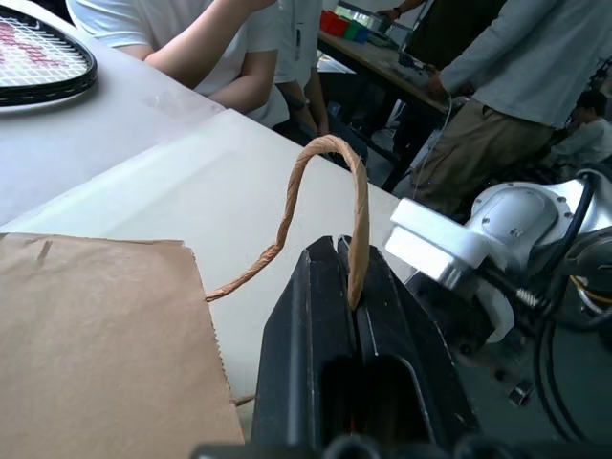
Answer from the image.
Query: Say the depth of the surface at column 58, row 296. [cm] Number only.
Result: 13
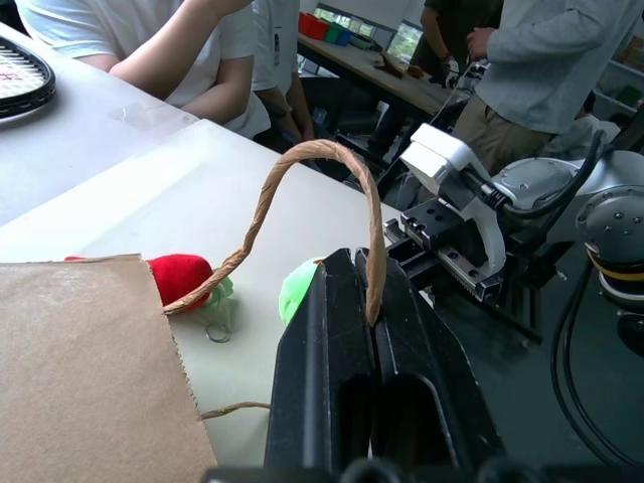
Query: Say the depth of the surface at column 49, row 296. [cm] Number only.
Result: 14
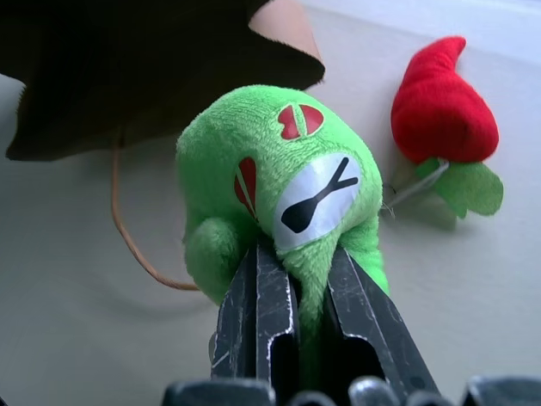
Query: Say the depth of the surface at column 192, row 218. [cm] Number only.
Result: 11
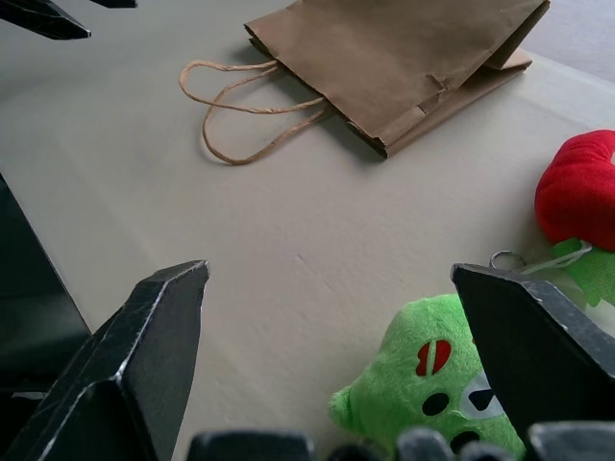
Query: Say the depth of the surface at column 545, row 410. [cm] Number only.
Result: 7
